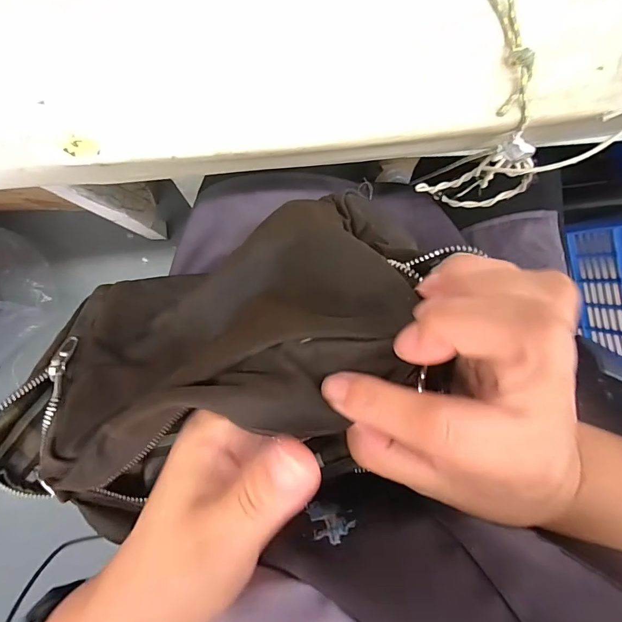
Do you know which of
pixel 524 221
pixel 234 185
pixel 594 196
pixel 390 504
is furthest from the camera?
pixel 594 196

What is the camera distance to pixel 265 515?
14.0cm

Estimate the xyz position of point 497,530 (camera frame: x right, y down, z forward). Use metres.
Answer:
(0.073, 0.087, 0.178)

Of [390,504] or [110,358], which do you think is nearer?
[390,504]

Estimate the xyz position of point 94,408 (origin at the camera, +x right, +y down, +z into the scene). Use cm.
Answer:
(-12.1, 5.4, 21.9)

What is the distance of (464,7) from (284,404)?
0.236 meters

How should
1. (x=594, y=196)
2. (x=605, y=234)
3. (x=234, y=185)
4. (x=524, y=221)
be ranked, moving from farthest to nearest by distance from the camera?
(x=594, y=196)
(x=605, y=234)
(x=524, y=221)
(x=234, y=185)

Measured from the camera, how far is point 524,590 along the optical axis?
0.498ft

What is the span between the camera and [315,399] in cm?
16.1

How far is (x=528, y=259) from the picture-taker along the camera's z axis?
1.229 feet

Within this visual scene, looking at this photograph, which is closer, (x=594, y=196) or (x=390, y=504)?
(x=390, y=504)

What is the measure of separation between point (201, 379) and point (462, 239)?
0.296m

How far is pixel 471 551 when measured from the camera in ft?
0.547

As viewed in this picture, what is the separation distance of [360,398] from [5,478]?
0.774 ft

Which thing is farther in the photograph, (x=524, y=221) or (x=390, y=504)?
(x=524, y=221)

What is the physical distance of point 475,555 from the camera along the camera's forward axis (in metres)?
0.165

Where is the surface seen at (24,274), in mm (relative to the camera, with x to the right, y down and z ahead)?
(-622, -81, 815)

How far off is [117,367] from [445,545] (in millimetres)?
191

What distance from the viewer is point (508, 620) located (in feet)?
0.475

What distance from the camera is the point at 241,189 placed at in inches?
12.83

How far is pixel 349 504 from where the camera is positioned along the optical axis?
0.209m

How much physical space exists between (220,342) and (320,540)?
3.83 inches

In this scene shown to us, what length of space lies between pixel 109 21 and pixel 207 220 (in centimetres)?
17.1
